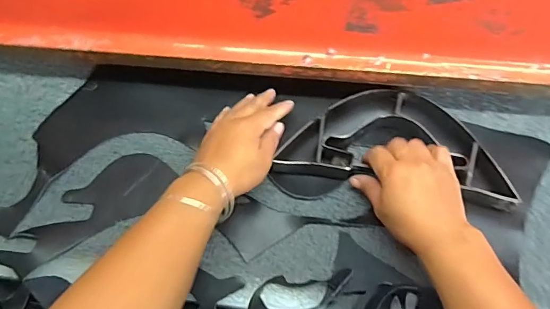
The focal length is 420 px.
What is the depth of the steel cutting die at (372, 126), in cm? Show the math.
Endpoints: (273, 160), (522, 201)
Actual span ≈ 29.4 cm
Span in the image = √((522 - 273)² + (201 - 160)²) = 252 px
Depth = focal length · actual span / span in the image = 420 · 29.4 / 252 = 49.0 cm
